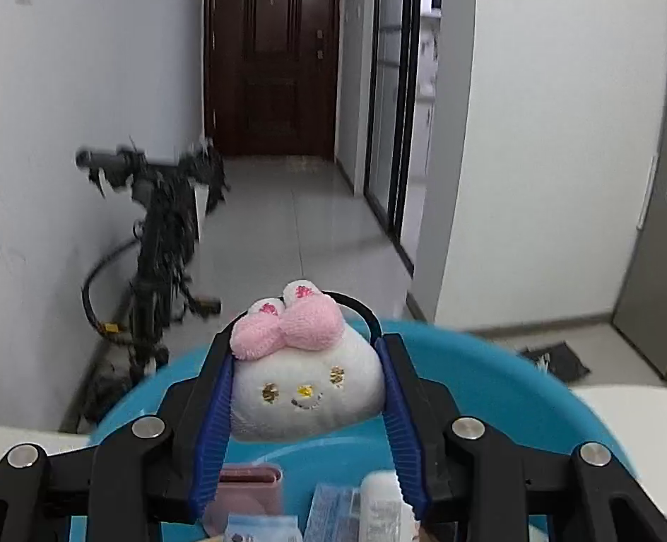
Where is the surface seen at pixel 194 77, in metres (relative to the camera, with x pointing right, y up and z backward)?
(-1.087, 1.514, -3.048)

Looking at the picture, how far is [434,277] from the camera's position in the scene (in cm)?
164.3

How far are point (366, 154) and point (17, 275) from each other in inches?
101.94

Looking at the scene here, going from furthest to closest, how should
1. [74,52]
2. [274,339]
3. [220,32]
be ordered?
[220,32]
[74,52]
[274,339]

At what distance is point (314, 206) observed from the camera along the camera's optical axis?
2956 millimetres

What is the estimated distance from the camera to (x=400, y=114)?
223.8 cm

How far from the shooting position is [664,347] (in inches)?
55.14

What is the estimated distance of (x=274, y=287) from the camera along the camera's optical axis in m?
2.017

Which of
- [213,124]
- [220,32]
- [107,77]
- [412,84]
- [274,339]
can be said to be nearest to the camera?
[274,339]

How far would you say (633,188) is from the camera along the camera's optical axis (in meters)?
1.453

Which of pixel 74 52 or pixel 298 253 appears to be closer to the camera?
pixel 74 52

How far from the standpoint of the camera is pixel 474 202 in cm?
141.3

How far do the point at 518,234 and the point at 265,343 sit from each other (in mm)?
1568

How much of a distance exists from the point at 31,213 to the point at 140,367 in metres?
0.505

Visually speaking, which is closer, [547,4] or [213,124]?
[547,4]

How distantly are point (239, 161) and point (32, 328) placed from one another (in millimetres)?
3170

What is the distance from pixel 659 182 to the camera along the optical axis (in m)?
1.395

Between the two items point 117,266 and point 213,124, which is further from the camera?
point 213,124

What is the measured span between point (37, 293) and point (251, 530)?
106.8cm

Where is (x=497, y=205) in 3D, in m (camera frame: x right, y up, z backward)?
(0.576, 0.220, -1.430)

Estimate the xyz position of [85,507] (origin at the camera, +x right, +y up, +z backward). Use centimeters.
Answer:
(-4.5, -4.6, -6.2)

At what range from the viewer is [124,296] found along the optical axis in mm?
1712

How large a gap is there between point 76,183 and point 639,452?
4.925 ft
